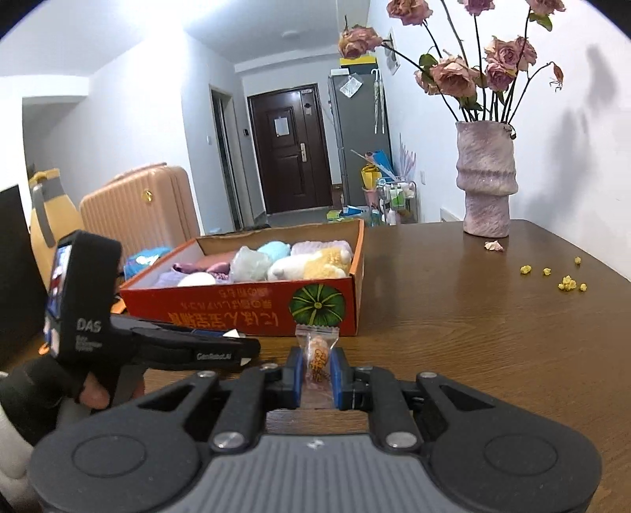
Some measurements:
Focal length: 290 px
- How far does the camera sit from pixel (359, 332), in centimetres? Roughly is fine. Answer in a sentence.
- The range from the camera to pixel (359, 332) is 32 centimetres.
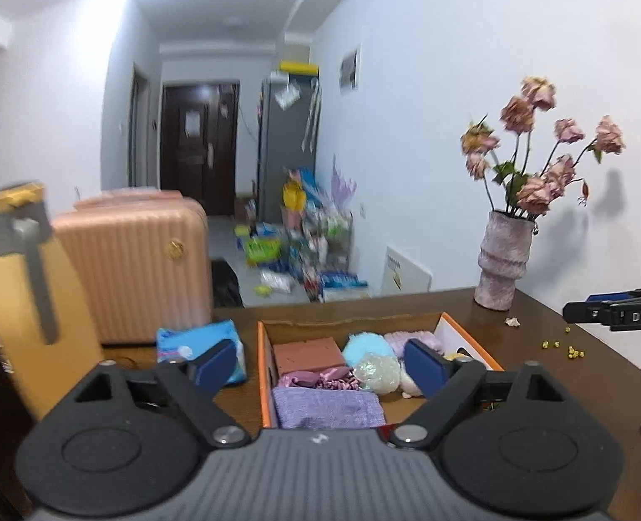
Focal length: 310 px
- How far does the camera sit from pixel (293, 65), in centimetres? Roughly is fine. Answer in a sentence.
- The range from the camera to pixel (293, 65) is 277 centimetres.
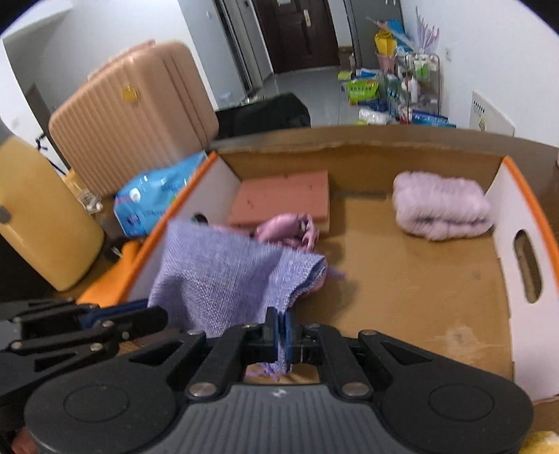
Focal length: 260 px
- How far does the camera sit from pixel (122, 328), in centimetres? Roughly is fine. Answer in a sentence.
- The range from the camera to pixel (122, 328) is 13 centimetres.
